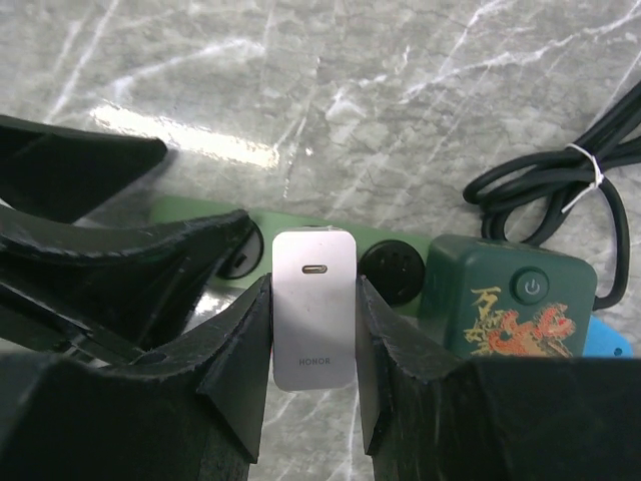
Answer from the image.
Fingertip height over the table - 10.5 centimetres
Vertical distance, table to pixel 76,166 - 4.5 centimetres
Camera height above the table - 25.3 centimetres
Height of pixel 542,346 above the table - 10.6 centimetres
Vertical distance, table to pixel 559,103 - 0.0 centimetres
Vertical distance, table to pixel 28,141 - 6.6 centimetres
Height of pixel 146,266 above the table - 9.3 centimetres
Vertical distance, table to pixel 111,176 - 2.8 centimetres
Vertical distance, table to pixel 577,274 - 10.8 centimetres
